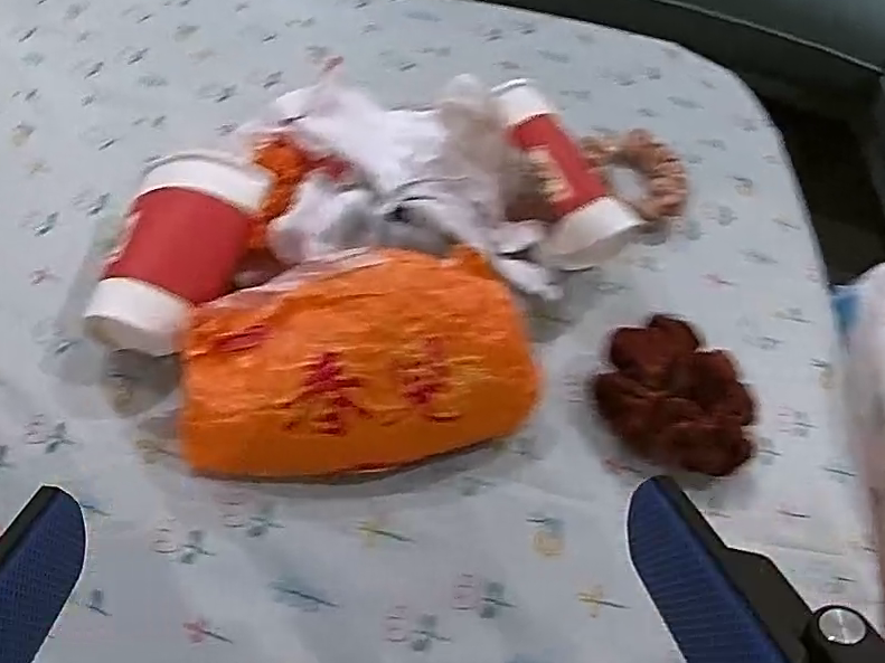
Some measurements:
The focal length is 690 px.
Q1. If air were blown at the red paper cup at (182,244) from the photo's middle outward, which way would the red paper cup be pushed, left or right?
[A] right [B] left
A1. B

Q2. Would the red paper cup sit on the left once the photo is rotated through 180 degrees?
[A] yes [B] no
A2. B

